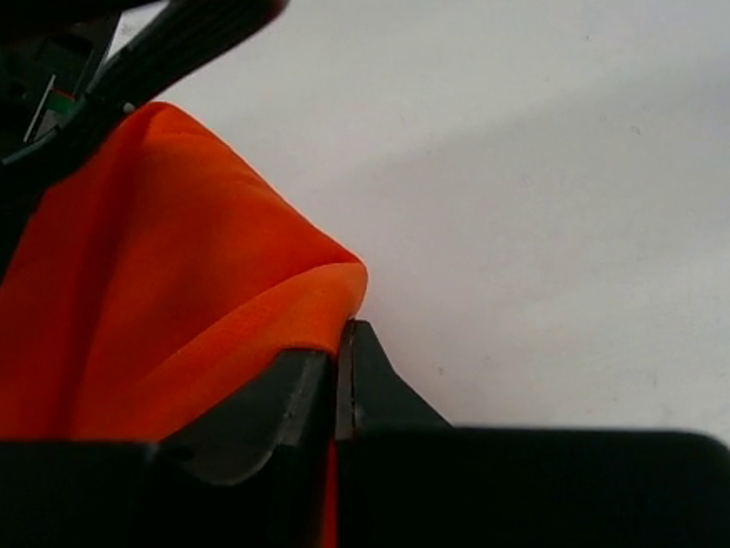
(1) What depth does the camera see the spot at pixel <225, 370> at? A rough figure will do.
Solution: 5 inches
(2) Q: distance between the spot at pixel <224, 345> and the spot at pixel <669, 492>? A rough figure will do.
Solution: 5 inches
(3) whats closer to the camera the spot at pixel <259, 100> or the spot at pixel <224, 345>
Solution: the spot at pixel <224, 345>
(4) From where the camera sits, does the spot at pixel <102, 54> lie nearer than the spot at pixel <690, 55>? Answer yes or no.
Solution: yes
